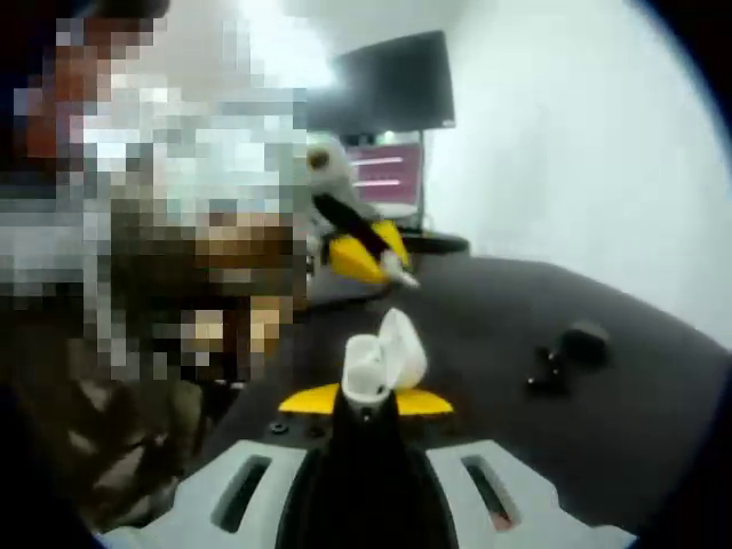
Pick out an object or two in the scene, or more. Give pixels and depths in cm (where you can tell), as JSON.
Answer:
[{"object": "table", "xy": [639, 435]}, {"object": "white earphone", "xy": [400, 273], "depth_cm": 18.1}, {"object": "black case", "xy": [586, 342]}, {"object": "dark monitor", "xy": [395, 86], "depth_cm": 54.9}, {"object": "small black earphone", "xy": [546, 378], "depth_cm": 13.2}]

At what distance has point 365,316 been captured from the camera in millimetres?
261

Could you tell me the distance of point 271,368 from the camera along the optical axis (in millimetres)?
158

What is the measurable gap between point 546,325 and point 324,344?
245mm

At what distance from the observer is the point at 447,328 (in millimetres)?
228

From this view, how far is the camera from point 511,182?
76.7 centimetres

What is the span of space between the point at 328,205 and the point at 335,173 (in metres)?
0.035

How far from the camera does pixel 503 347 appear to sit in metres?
0.185

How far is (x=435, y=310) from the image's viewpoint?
10.81 inches

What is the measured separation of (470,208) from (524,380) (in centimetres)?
112.1

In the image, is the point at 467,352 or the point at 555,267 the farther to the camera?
the point at 555,267

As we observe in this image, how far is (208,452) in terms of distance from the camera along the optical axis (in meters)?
0.077

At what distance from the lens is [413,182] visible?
2.225 ft

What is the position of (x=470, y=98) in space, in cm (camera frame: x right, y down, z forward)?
(49.2, -83.6, 84.0)

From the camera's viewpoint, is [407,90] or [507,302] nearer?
[507,302]

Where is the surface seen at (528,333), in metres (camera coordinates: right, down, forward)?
(0.169, 0.060, 0.206)

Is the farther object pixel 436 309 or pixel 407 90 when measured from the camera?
pixel 407 90
